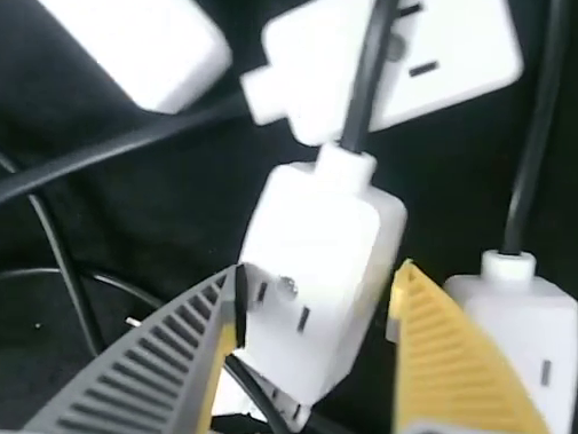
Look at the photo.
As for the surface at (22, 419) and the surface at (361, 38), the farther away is the surface at (22, 419).
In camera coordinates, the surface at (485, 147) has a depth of 13.2 cm.
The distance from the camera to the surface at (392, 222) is 11.8 cm.
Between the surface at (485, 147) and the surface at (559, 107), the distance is 2.0 cm.
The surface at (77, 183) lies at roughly 12.9 cm from the camera.
